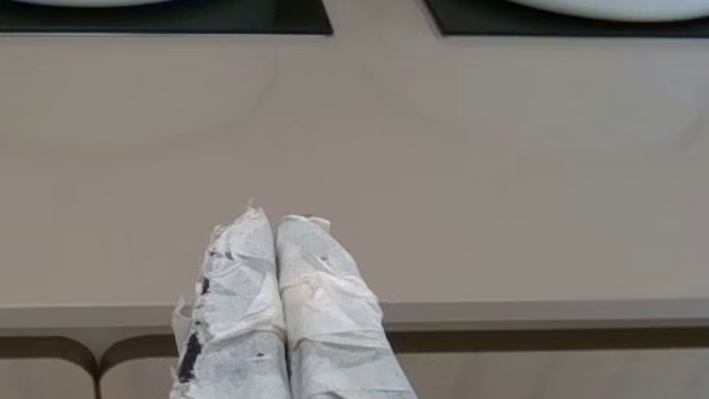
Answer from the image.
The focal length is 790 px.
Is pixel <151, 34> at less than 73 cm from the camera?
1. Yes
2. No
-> 1.
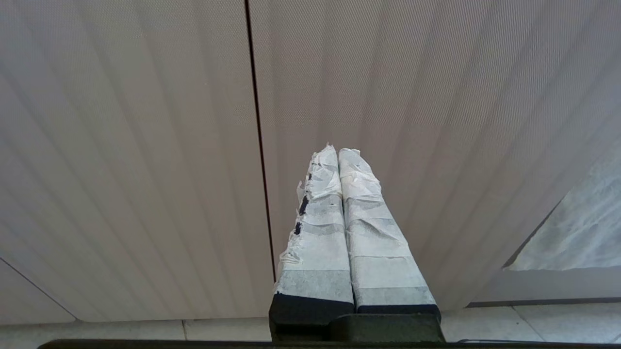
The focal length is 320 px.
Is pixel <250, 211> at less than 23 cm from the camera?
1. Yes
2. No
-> 2.
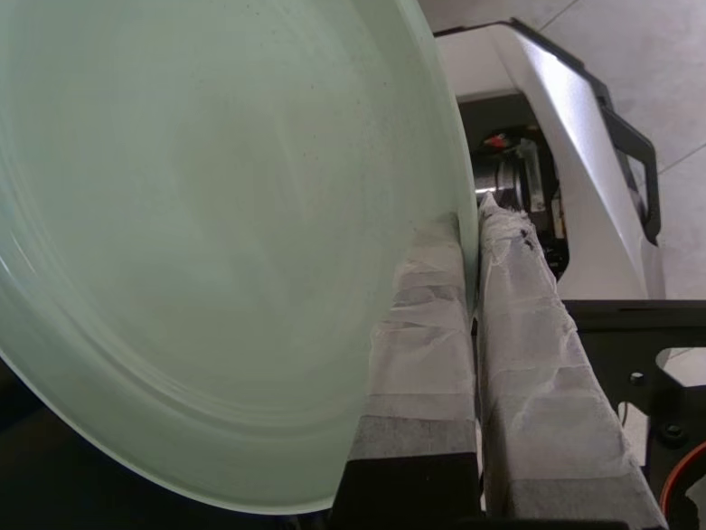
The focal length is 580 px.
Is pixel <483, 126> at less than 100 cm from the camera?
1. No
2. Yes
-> 2.
